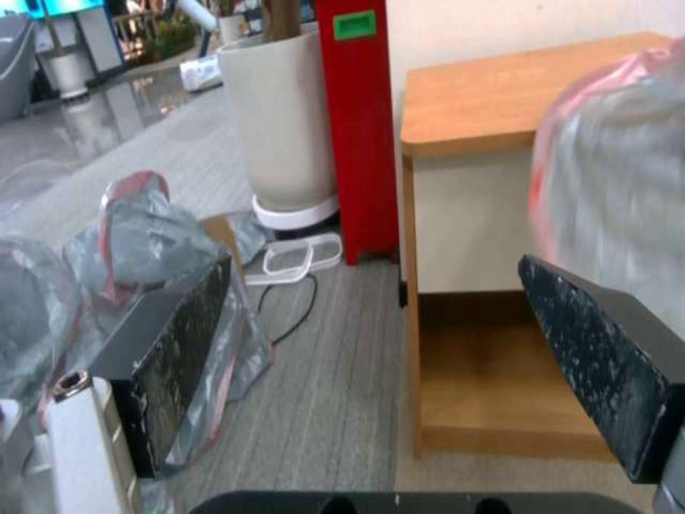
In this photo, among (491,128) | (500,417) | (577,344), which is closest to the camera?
(577,344)

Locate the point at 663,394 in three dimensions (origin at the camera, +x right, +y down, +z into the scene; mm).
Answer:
(66, 22, 71)

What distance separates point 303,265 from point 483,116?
2.399ft

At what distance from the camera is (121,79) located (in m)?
5.340

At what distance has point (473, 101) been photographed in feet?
1.488

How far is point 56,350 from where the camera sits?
21.71 inches

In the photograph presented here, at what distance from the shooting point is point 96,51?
4.939 metres

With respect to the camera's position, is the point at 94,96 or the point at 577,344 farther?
the point at 94,96

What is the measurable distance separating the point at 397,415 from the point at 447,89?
452 millimetres

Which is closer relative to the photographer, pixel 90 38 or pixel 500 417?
pixel 500 417

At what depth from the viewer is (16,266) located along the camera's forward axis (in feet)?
1.931

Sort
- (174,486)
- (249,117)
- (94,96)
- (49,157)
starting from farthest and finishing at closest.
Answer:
(94,96) > (49,157) > (249,117) > (174,486)

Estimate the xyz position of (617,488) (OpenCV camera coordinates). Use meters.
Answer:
(0.422, 0.267, 0.526)

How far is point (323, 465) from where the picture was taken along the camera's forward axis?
633 mm

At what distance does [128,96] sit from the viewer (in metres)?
4.065

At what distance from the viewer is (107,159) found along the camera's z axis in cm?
239.1

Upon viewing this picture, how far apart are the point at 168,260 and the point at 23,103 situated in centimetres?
505.5

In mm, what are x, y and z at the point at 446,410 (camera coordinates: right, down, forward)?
(178, 197, 591)

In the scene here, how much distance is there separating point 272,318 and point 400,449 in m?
0.446

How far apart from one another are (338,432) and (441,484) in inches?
7.86

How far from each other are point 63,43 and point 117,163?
11.673ft

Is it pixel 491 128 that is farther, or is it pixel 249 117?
pixel 249 117

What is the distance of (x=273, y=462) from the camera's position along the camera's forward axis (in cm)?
65.1
